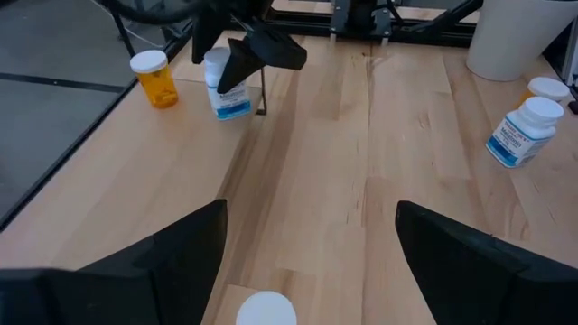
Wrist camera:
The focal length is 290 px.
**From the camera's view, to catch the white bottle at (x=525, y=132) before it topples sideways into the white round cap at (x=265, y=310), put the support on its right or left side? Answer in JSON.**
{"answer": "left"}

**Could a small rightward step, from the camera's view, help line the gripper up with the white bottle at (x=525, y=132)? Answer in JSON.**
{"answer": "yes"}

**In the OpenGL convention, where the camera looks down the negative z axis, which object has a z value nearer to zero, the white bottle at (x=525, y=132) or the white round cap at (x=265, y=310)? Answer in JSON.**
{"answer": "the white round cap"}

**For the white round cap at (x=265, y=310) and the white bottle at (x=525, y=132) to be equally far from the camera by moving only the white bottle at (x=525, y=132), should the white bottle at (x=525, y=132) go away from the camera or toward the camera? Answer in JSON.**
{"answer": "toward the camera"}

